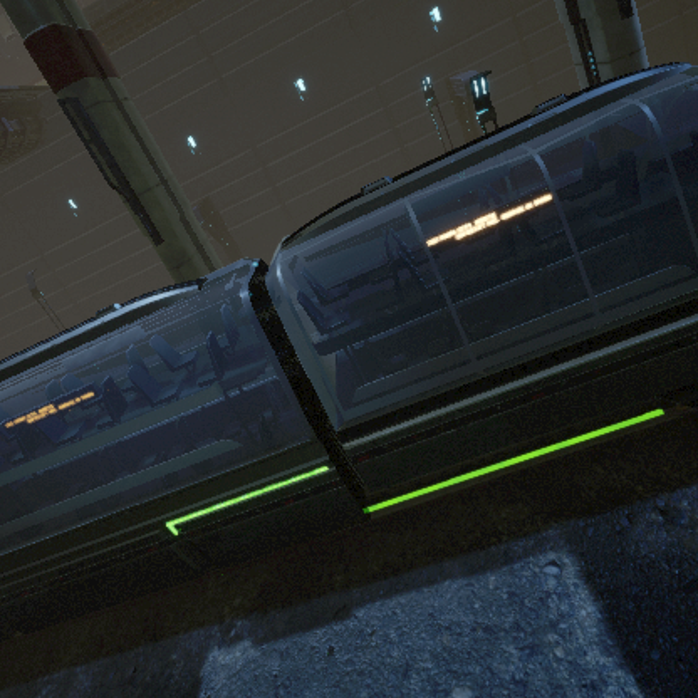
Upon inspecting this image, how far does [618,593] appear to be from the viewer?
8.27m

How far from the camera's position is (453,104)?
73.4ft

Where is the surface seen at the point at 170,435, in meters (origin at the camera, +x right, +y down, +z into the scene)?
(-4.05, 1.90, 11.99)

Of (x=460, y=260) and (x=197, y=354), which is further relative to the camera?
(x=197, y=354)

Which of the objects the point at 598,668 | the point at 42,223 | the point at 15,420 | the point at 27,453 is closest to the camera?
the point at 598,668

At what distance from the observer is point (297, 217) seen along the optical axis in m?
25.0

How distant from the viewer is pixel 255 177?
78.4 ft

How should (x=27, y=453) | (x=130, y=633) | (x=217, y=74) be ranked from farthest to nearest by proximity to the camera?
(x=217, y=74)
(x=130, y=633)
(x=27, y=453)

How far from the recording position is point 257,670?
31.5 feet

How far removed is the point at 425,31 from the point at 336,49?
12.2ft

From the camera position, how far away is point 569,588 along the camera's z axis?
28.2 ft

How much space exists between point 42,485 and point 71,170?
17.6m

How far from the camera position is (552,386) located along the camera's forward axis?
8.53m

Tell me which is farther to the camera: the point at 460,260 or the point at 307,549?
the point at 307,549

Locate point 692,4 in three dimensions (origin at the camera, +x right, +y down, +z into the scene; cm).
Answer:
(1355, -1376, 2131)

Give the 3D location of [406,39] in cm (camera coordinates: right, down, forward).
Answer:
(236, -1294, 2171)

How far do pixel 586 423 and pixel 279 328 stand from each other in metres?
5.90

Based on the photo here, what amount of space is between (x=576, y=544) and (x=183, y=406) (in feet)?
22.2

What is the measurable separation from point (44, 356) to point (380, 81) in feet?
62.3

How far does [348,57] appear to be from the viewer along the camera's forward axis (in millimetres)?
21958

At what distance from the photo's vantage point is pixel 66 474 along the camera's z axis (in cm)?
1244

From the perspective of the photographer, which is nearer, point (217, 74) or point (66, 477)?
point (66, 477)

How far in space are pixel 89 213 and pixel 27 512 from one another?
1799 cm
